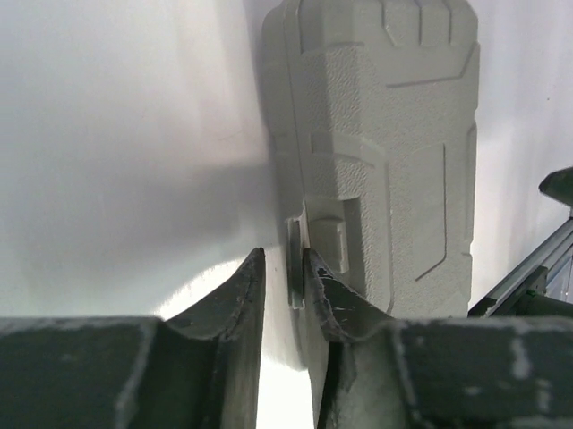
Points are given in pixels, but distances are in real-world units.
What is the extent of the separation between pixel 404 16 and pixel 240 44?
0.212 ft

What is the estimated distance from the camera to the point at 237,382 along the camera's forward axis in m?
0.071

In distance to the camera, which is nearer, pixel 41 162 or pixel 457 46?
pixel 41 162

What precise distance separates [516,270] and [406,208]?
38.0cm

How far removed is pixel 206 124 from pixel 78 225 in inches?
2.31

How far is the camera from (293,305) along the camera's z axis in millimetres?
152

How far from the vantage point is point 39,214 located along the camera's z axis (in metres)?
0.107

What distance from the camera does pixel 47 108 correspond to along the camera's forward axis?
0.103 meters

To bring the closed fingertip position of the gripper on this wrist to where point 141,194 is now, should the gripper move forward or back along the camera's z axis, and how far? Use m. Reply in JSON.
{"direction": "back", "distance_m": 0.024}

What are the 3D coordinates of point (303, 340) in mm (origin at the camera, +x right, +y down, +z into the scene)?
(8, 70, 194)

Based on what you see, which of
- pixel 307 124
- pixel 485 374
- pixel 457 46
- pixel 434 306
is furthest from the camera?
pixel 434 306

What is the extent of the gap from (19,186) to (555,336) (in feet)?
0.419

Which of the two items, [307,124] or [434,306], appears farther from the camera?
[434,306]

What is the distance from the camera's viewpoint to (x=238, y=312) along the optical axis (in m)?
0.083

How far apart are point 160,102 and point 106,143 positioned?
0.95 inches

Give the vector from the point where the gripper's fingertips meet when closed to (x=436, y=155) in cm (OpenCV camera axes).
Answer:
(7.2, -4.7, 1.5)

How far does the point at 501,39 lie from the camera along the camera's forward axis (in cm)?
30.4

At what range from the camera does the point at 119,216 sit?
122 millimetres

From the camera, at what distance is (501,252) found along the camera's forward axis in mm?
393

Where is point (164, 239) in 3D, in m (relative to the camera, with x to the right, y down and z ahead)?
(-0.048, 0.009, 0.134)

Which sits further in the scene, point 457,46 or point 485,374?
point 457,46

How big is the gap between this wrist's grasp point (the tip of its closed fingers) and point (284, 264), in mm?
28

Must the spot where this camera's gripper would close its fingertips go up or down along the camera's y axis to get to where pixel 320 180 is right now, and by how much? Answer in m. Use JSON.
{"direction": "up", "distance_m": 0.032}

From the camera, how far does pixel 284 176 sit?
15.3 cm

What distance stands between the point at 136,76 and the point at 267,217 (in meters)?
0.079

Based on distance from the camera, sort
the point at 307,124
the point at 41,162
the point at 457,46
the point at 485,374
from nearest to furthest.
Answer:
the point at 485,374 < the point at 41,162 < the point at 307,124 < the point at 457,46

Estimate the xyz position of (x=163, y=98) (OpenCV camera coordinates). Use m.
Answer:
(-0.045, -0.042, 0.125)
